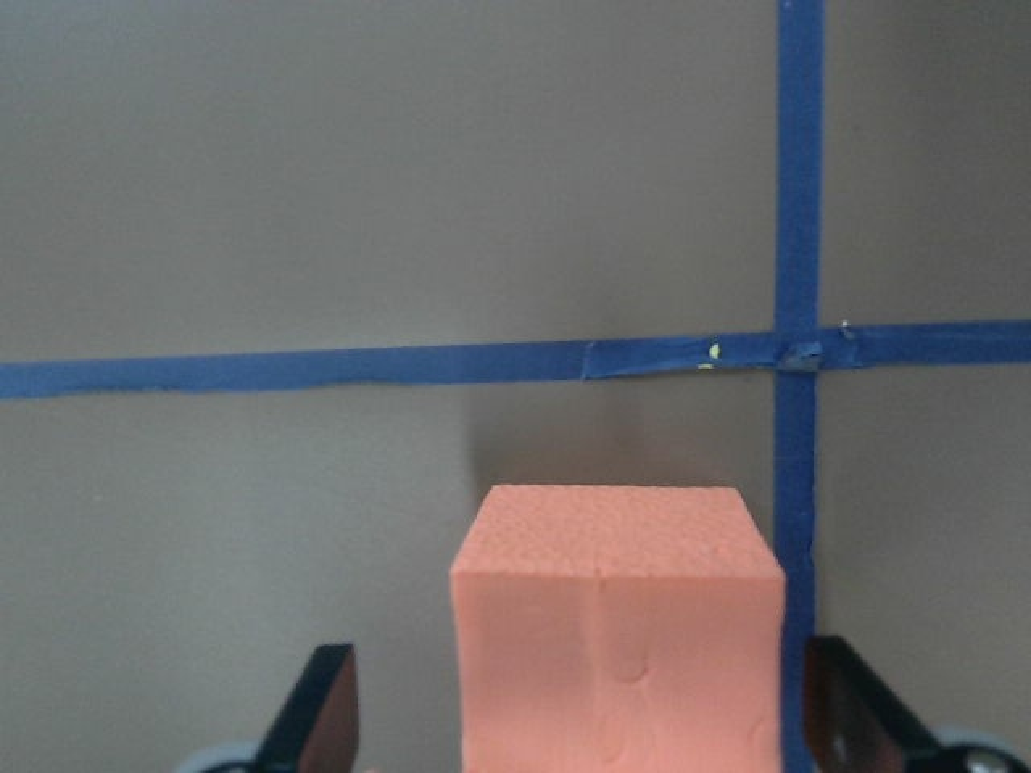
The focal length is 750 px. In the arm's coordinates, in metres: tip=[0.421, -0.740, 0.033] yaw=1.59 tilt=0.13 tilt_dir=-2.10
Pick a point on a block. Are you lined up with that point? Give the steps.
Block: pixel (621, 607)
Where the gripper would land: (574, 658)
Gap right in the image ≈ 0.010 m
Gap up in the image ≈ 0.020 m
Image right, in the arm's axes = (cos(yaw), sin(yaw)) = (cos(1.59), sin(1.59)) = (-0.019, 1.000)
Image up, in the arm's axes = (-sin(yaw), cos(yaw)) = (-1.000, -0.019)
Move = gap right * image right + gap up * image up = 0.010 * (-0.019, 1.000) + 0.020 * (-1.000, -0.019) = (-0.020, 0.010) m
New position = tip + move = (0.421, -0.740) + (-0.020, 0.010) = (0.401, -0.730) m
Length of the move = sqrt((-0.020)^2 + 0.010^2) = 0.022 m
Lined up (within 0.02 m)? 0.022 >= 0.02, so no
